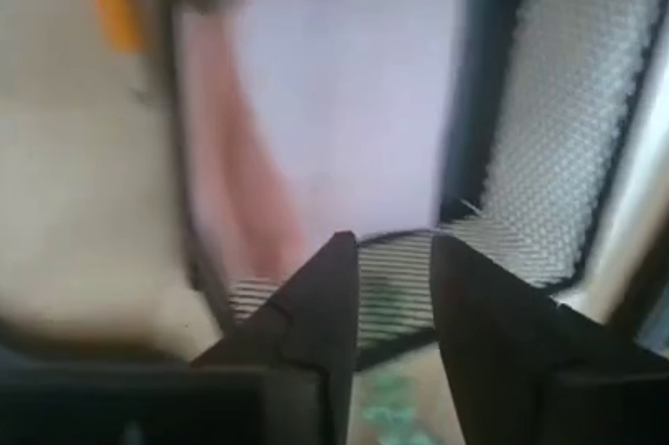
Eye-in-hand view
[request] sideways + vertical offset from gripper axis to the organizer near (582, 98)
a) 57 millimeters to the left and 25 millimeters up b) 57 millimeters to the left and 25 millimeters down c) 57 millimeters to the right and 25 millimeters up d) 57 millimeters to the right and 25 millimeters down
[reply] c
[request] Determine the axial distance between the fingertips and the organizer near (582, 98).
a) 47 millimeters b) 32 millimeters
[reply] a
